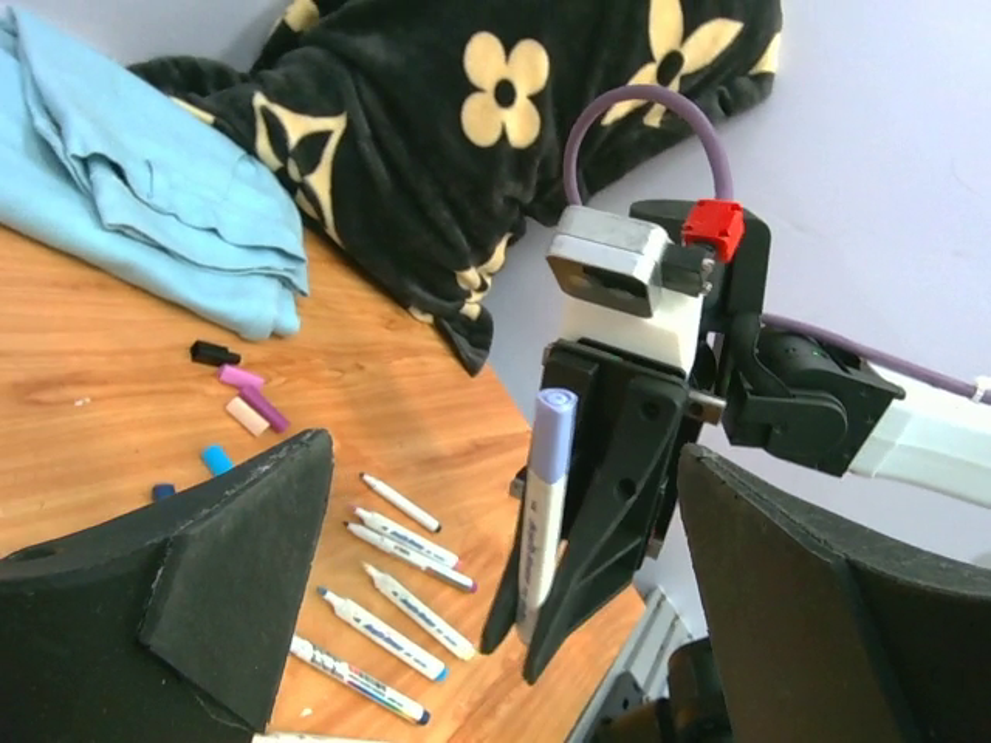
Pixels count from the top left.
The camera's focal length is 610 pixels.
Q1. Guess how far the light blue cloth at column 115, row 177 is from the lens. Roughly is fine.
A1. 41 centimeters

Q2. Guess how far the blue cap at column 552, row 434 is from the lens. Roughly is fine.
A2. 19 centimeters

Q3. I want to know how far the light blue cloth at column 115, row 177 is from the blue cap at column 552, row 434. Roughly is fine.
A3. 39 centimeters

